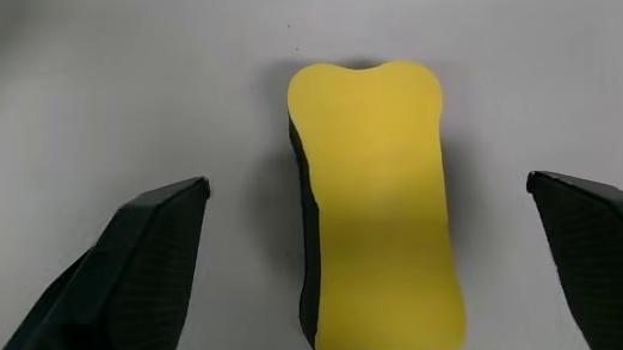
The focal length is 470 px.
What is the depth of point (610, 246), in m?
0.07
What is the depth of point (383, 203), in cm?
10.8
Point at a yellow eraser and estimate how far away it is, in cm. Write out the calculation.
Location: (382, 295)
Edges: (305, 219), (445, 205)
Apparent span = √((445 - 305)² + (219 - 205)²) = 141 px
Actual span ≈ 3.3 cm
Depth = focal length · actual span / apparent span = 470 · 3.3 / 141 = 11.0 cm
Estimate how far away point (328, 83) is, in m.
0.11
